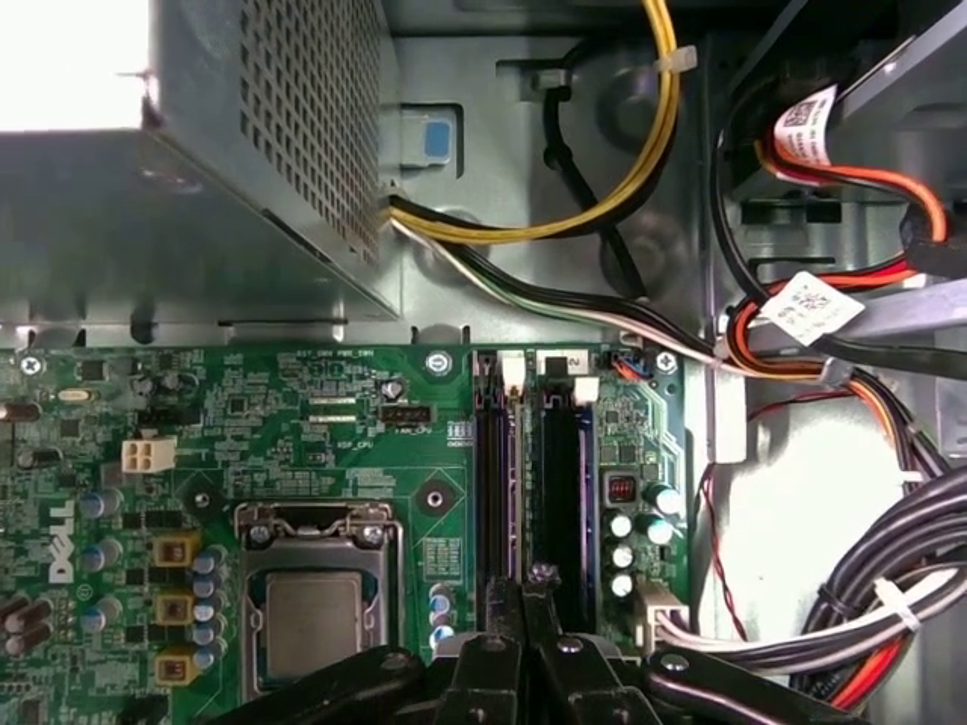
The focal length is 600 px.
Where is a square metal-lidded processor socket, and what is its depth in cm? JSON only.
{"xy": [310, 595], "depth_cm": 18.5}
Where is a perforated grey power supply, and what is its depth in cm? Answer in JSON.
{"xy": [227, 150], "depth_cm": 6.8}
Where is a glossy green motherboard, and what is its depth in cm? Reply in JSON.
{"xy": [227, 425], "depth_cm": 19.3}
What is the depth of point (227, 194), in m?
0.07
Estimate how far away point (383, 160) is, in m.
0.17
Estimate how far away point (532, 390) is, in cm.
18.9
